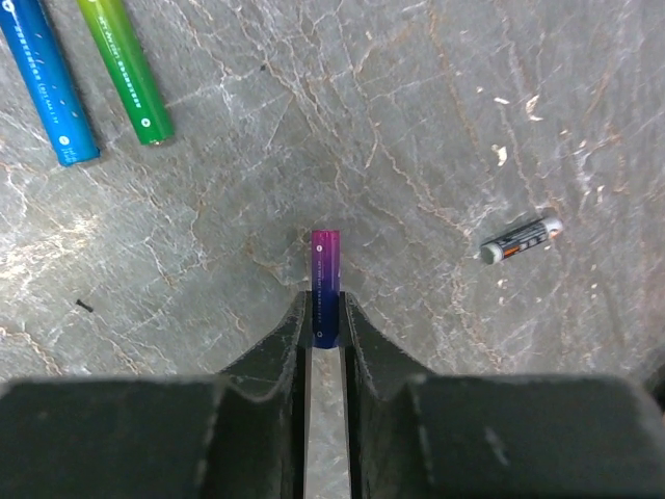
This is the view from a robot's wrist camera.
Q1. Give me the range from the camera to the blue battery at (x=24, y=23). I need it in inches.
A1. 3.8 in

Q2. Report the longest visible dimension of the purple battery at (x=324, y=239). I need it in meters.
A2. 0.043 m

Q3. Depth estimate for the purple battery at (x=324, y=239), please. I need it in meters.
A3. 0.142 m

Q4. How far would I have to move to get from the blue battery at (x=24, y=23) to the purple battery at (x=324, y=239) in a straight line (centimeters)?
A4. 9.8 cm

